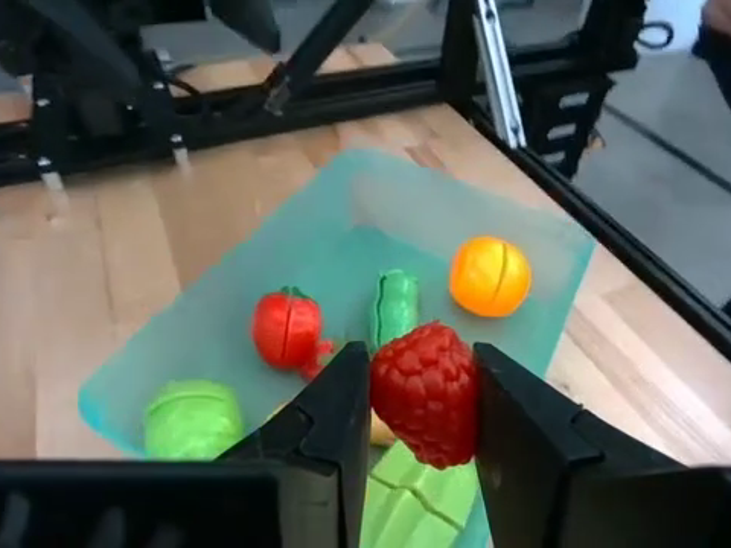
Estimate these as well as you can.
- Suppose a radar at the camera lens pinged once. Would the echo off the tomato at pixel column 288, row 329 arrive before the echo off the bumpy red berry?
(A) yes (B) no
- (B)
- If you stood facing the lens, would the tomato at pixel column 288, row 329 be on your right compared to the bumpy red berry?
(A) yes (B) no
- (A)
- Which direction, left or right in the image, do you nudge the tomato at pixel column 288, row 329 to move it nearer the orange fruit at pixel column 491, row 274?
(A) left (B) right
- (B)
- If the arm drove the camera straight at either of the orange fruit at pixel column 491, row 274 or the bumpy red berry at the same speed, which would leave less time to stop before impact?
(A) the bumpy red berry (B) the orange fruit
- (A)
- Compared with panning left, does panning the camera right carry more or less chance of the orange fruit at pixel column 491, row 274 blocking the middle of the view?
(A) less (B) more
- (B)
